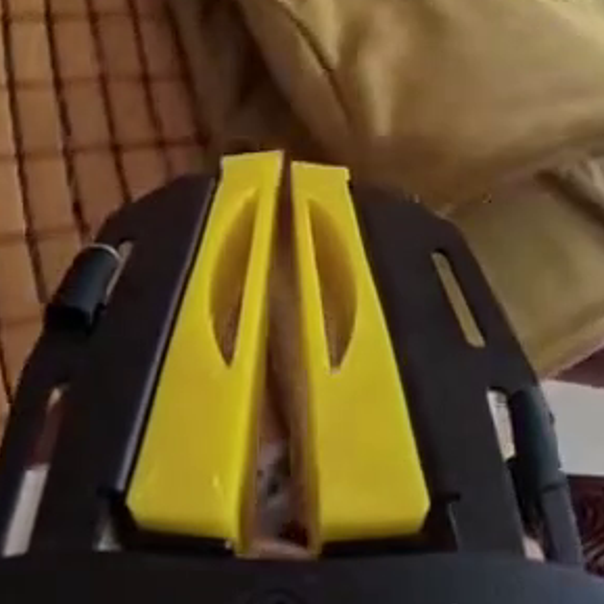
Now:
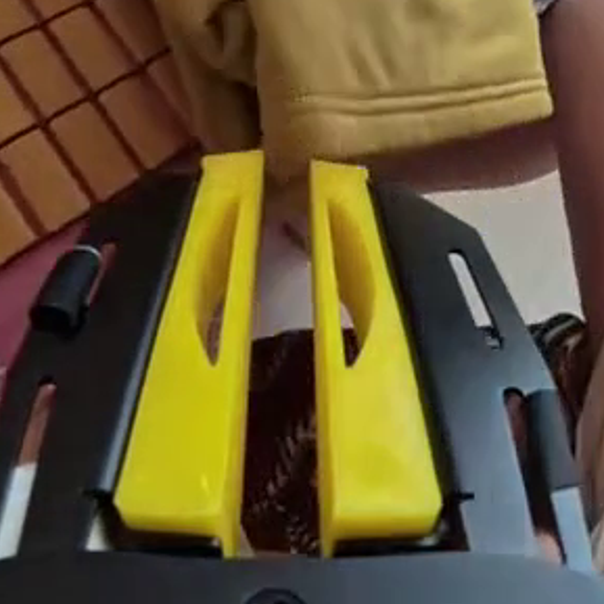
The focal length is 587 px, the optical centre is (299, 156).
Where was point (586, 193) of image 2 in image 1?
out of view
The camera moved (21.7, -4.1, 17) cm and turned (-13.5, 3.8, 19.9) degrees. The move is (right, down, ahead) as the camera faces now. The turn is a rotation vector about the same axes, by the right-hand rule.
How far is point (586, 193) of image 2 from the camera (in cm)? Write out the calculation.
Same point in image 1: out of view, so can't triangulate
Depth by eye ≈ 34.7 cm
